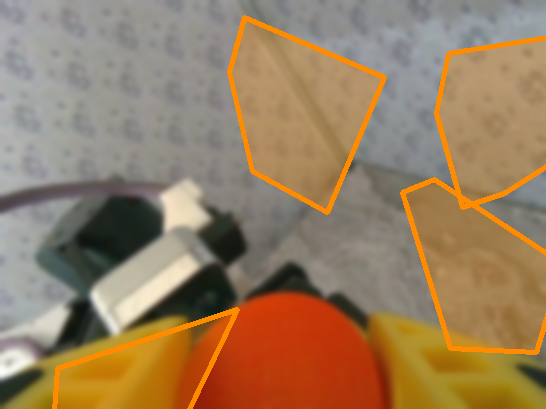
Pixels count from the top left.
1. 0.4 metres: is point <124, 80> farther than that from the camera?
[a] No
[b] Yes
b
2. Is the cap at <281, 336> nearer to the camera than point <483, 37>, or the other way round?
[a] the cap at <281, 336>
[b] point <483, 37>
a
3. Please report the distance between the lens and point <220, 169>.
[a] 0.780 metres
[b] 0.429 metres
a
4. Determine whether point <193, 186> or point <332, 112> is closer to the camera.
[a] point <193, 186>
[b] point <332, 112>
a
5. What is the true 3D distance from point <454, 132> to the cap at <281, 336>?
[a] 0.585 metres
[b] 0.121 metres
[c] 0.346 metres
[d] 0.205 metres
a
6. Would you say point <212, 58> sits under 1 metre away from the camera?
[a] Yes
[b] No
a
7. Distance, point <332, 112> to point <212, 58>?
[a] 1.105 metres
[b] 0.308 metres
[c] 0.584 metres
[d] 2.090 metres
b
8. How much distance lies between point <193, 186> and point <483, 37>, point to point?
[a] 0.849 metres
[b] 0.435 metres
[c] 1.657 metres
b
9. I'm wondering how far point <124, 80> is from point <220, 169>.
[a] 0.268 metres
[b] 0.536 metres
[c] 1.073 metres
a
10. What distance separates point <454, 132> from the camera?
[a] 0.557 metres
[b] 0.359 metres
a
